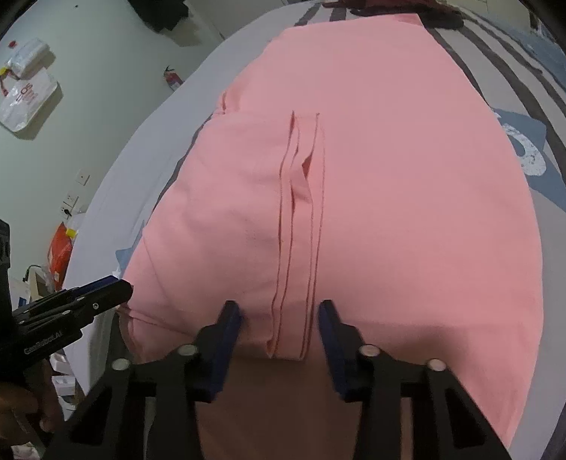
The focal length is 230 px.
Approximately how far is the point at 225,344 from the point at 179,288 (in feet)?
0.246

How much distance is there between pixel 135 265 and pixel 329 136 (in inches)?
7.53

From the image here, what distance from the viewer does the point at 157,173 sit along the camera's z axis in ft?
0.917

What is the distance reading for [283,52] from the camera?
32.2 centimetres

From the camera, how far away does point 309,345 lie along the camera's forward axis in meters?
0.117

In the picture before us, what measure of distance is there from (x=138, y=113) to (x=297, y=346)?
198.5 centimetres

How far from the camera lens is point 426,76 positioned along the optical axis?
166mm

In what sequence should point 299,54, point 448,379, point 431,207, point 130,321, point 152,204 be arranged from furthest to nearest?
1. point 299,54
2. point 152,204
3. point 130,321
4. point 431,207
5. point 448,379

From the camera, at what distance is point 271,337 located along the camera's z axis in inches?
4.68

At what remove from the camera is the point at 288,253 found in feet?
0.446

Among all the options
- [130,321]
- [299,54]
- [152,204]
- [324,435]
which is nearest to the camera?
[324,435]

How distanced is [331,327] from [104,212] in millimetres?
416

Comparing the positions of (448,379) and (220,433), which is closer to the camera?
(448,379)

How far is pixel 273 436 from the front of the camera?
95 mm

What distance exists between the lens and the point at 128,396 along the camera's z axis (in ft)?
0.148

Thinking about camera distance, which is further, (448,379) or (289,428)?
(289,428)

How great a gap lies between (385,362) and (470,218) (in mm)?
105

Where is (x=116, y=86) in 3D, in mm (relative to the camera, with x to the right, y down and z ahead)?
(-1235, -1120, 1150)

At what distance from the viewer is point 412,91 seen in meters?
0.164

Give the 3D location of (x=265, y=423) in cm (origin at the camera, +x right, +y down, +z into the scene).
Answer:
(-1.0, 11.3, 10.0)

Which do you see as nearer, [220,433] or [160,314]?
[220,433]

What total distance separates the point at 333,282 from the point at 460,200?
0.324 ft

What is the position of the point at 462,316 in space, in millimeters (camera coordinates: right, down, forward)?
(97, 44, 90)
